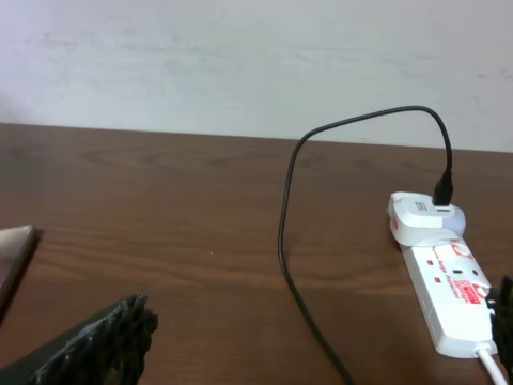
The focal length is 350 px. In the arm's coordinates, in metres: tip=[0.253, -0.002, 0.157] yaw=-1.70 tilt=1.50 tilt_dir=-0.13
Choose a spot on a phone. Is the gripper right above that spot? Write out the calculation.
Phone: pixel (2, 247)
Where the gripper would land: below the image
Gap right in the image ≈ -0.285 m
Gap up in the image ≈ 0.194 m
Image right, in the arm's axes = (cos(yaw), sin(yaw)) = (cos(-1.70), sin(-1.70)) = (-0.129, -0.992)
Image up, in the arm's axes = (-sin(yaw), cos(yaw)) = (0.992, -0.129)
Move = gap right × image right + gap up × image up = -0.285 × (-0.129, -0.992) + 0.194 × (0.992, -0.129) = (0.229, 0.258) m
Target = tip + move = (0.253, -0.002) + (0.229, 0.258) = (0.482, 0.256) m
Distance to move = √(0.229² + 0.258²) = 0.345 m
Lined up (within 0.02 m)? 0.345 ≥ 0.02, so no
